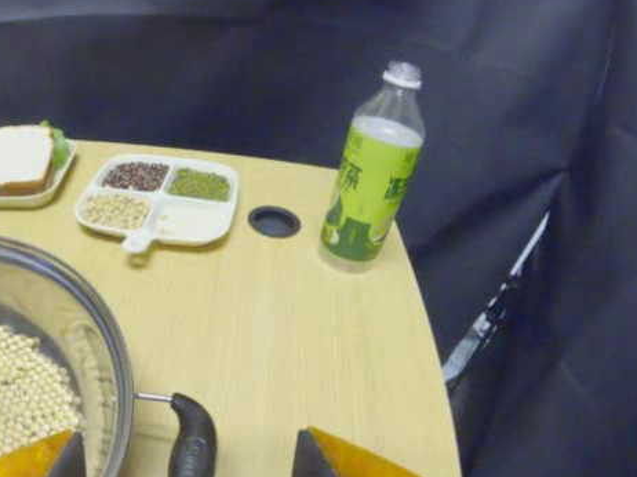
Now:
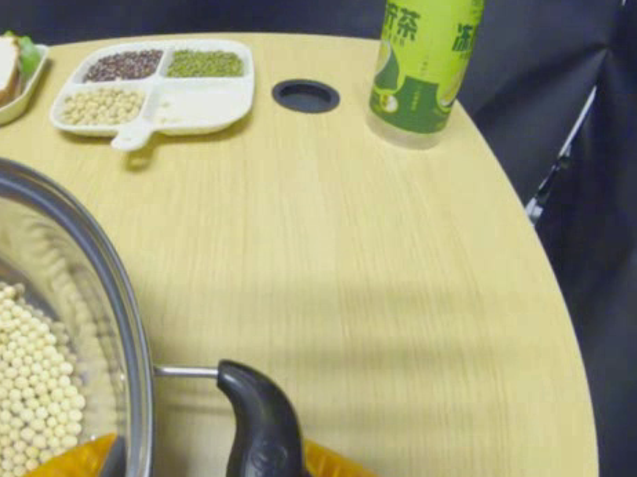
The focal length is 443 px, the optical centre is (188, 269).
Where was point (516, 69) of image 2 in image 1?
[474, 194]
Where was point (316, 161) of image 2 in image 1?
[271, 277]
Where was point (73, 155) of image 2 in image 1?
[89, 247]
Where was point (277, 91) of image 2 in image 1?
[252, 215]
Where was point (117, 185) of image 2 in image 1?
[121, 278]
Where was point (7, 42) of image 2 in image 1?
[44, 132]
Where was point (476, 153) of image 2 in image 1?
[401, 280]
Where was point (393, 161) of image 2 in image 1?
[330, 283]
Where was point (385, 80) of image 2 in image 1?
[332, 218]
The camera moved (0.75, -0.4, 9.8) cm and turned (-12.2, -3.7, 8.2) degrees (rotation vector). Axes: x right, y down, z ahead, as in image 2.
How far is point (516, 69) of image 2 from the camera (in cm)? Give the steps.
In image 1: (474, 194)
Lens distortion: too large to triangulate
Depth by eye ≈ 46.8 cm
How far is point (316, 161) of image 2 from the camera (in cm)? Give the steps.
In image 1: (271, 277)
Lens distortion: too large to triangulate
Depth by eye ≈ 28.4 cm
